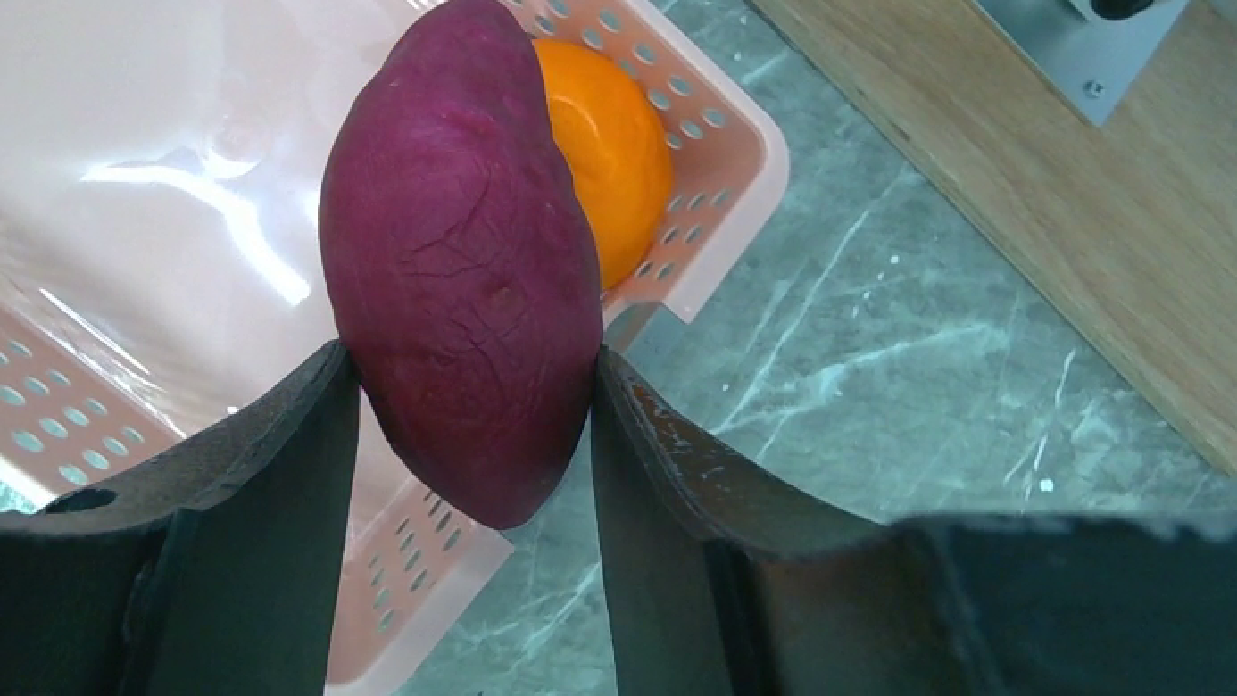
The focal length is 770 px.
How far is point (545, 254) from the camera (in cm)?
13.3
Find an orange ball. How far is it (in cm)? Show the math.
Location: (614, 152)
Endpoints: (581, 45), (647, 250)
Span in the image = sqrt((647 - 581)**2 + (250 - 45)**2) = 215 px
Physical span ~ 6.6 cm
Depth = focal length * physical span / span in the image = 770 * 6.6 / 215 = 23.6 cm
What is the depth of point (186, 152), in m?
0.275
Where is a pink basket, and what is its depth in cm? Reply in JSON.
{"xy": [25, 54], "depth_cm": 26.6}
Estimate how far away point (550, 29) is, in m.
0.263
